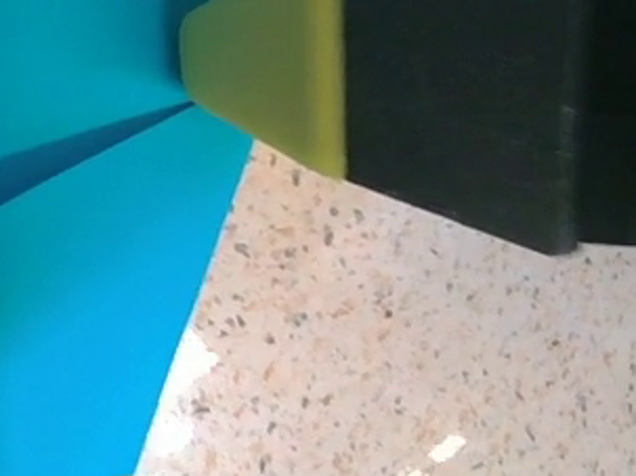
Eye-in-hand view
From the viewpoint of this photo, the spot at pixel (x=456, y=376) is 21.6 centimeters away.
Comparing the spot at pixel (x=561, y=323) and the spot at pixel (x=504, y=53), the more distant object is the spot at pixel (x=561, y=323).
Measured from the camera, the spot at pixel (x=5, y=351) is 13.2 centimeters away.
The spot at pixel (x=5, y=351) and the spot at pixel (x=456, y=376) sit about 12.2 centimeters from each other.
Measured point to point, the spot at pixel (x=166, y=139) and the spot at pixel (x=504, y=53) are 6.4 centimeters apart.
